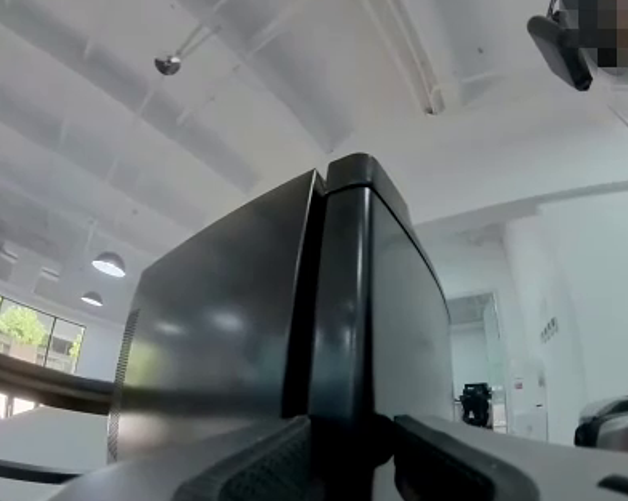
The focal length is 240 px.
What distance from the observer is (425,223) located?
5.346ft

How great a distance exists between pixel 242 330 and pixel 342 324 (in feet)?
0.182

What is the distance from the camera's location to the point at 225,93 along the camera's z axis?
2.678 meters

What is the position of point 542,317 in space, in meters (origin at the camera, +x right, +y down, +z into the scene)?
(1.862, 0.469, 1.401)

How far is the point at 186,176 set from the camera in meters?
3.800

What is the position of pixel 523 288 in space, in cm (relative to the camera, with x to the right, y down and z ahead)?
(238.8, 34.0, 214.1)

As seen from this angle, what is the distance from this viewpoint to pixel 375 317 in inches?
3.87

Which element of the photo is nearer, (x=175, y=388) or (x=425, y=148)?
(x=175, y=388)

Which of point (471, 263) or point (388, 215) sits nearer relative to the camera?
point (388, 215)

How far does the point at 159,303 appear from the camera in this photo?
19.3 centimetres

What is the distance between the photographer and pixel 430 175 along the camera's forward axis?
1.804 meters

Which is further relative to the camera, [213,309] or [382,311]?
[213,309]

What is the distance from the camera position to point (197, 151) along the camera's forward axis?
3319 millimetres

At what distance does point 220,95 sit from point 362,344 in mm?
3413

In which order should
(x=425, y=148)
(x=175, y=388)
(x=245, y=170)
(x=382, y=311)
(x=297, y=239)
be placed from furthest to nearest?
1. (x=245, y=170)
2. (x=425, y=148)
3. (x=175, y=388)
4. (x=297, y=239)
5. (x=382, y=311)

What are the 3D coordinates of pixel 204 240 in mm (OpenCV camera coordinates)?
(-83, -9, 182)

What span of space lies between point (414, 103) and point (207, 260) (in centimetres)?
261.6

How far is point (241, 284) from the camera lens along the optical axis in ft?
0.448

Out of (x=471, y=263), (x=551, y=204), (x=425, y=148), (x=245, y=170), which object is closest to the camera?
(x=551, y=204)

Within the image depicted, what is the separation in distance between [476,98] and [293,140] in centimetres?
211.4

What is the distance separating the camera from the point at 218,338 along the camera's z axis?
0.129 m

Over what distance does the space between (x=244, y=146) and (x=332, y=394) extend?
3707 millimetres

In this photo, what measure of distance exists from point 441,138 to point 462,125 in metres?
0.235
